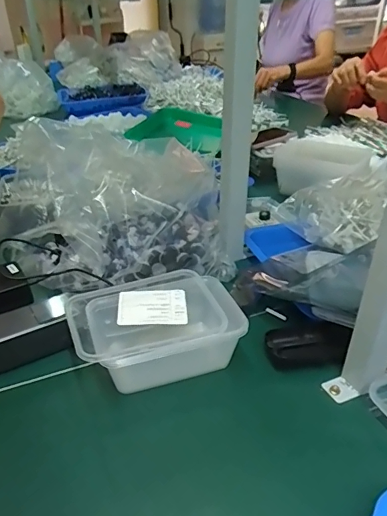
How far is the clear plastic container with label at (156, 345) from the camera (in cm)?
51.7
